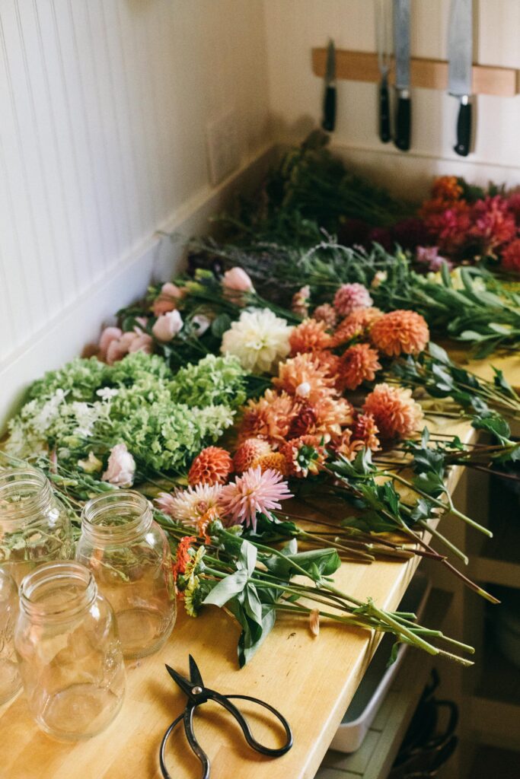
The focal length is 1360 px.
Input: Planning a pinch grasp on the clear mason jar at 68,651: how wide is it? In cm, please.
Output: It measures about 9.8 centimetres.
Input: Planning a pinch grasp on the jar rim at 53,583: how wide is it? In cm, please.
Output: It measures about 7.4 centimetres.
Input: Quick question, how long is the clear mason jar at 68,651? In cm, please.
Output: close to 17.1 centimetres
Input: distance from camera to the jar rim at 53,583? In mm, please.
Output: That's 1290 millimetres.
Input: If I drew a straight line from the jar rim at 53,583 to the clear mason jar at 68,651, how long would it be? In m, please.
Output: Straight line: 0.067 metres.
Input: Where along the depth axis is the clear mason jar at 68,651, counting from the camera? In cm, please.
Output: The depth is 129.6 centimetres.
